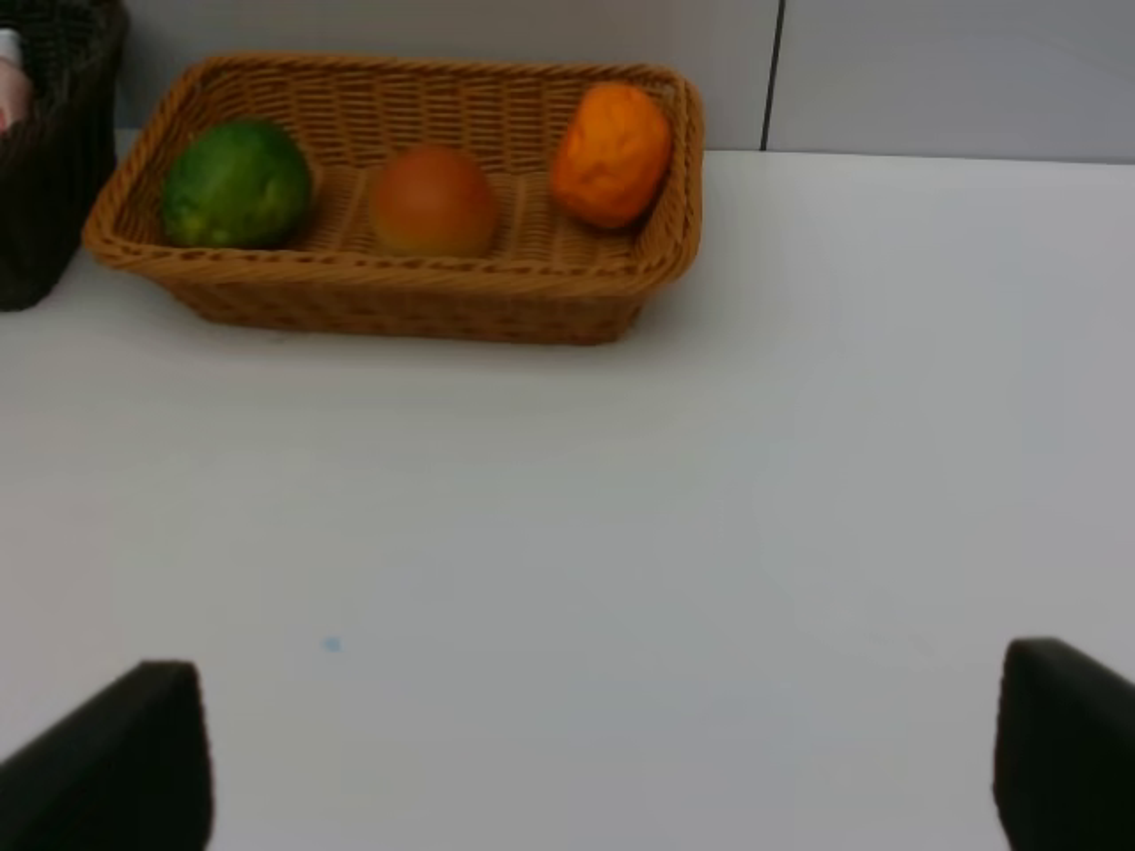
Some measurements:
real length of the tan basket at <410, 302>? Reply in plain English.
At full length, the tan basket at <410, 302> measures close to 30 centimetres.

